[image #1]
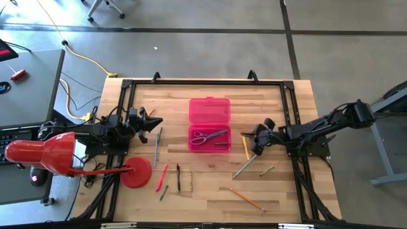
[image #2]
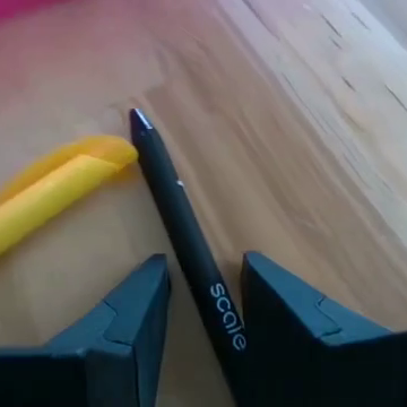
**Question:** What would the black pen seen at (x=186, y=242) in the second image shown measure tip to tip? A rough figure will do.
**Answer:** Estimated 7 cm.

